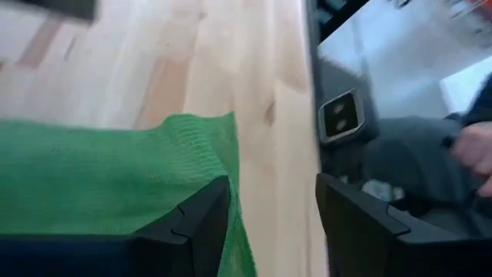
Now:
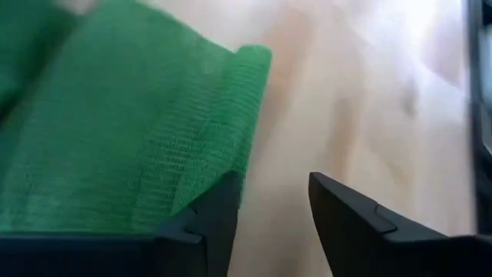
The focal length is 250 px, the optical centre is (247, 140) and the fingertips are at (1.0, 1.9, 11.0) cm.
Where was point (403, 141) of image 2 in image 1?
[268, 145]
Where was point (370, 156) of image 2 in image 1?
[248, 163]
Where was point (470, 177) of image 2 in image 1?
[317, 160]
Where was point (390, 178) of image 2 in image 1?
[262, 177]
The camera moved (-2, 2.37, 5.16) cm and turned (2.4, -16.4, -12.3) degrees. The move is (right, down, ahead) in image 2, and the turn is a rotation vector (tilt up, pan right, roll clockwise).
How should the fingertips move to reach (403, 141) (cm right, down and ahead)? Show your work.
In image 1: (268, 145)
Lens distortion: small
Corrected for the turn = (268, 145) rotated by (-2.4, 16.4, 12.3) degrees = (341, 169)
Parallax in x = 341 - 403 = -62 px
Pixels from centre = 341 - 247 = 94 px
Depth = (focal length * move right - pixels from centre * move ahead) / parallax = (250 * (-2) - 94 * 5.16) / (-62) = (-500 - 485.04) / (-62) = -985.04 / (-62) = 15.9 cm
Right of the camera ~ 10.1 cm
Down from the camera ~ 0.0 cm
Offset = (right, down, depth) - fingertips = (10.1, 0.0, 15.9) - (1.0, 1.9, 11.0) = (9.1, -1.9, 4.9) cm
Between the fingers? no
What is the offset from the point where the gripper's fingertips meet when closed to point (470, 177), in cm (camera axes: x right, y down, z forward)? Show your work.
In image 1: (317, 160)
Lens distortion: small
Corrected for the turn = (317, 160) rotated by (-2.4, 16.4, 12.3) degrees = (395, 199)
Parallax in x = 395 - 470 = -75 px
Pixels from centre = 395 - 247 = 148 px
Depth = (focal length * move right - pixels from centre * move ahead) / parallax = (250 * (-2) - 148 * 5.16) / (-75) = (-500 - 763.68) / (-75) = -1263.68 / (-75) = 16.8 cm
Right of the camera ~ 15.2 cm
Down from the camera ~ 2.5 cm
Offset = (right, down, depth) - fingertips = (15.2, 2.5, 16.8) - (1.0, 1.9, 11.0) = (14.2, 0.6, 5.8) cm
Between the fingers? no
